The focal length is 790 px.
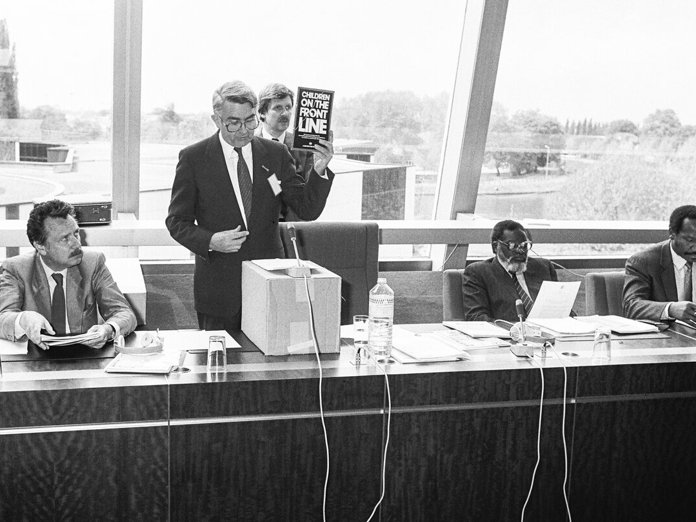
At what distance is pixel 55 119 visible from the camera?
4.79 meters

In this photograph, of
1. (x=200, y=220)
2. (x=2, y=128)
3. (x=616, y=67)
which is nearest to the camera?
(x=200, y=220)

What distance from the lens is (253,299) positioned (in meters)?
2.71

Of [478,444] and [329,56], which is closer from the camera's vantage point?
[478,444]

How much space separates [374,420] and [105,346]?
0.97 m

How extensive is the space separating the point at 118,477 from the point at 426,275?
3.61 meters

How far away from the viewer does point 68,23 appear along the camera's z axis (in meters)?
4.61

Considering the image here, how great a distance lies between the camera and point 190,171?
3.21 meters

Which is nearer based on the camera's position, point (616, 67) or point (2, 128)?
point (2, 128)

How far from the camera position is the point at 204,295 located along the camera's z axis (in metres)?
3.23

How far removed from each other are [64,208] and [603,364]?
199cm

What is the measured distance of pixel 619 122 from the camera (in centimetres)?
602

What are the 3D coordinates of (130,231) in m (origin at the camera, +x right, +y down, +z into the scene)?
(-1.23, -0.17, 4.45)

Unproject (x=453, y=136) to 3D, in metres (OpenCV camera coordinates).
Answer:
(0.73, -0.86, 5.45)

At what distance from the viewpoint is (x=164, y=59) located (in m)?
4.82

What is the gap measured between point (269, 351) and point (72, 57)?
292 cm

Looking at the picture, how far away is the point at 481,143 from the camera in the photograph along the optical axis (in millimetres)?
5378

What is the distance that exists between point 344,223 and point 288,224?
273 millimetres

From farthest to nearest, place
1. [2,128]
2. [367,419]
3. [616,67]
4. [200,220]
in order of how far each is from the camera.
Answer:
[616,67] → [2,128] → [200,220] → [367,419]

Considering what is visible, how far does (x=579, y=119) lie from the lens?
5882mm

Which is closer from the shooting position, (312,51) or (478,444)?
(478,444)

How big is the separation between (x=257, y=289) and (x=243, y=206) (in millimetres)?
702

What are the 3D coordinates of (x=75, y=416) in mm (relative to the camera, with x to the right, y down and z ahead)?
(-771, 440, 2234)
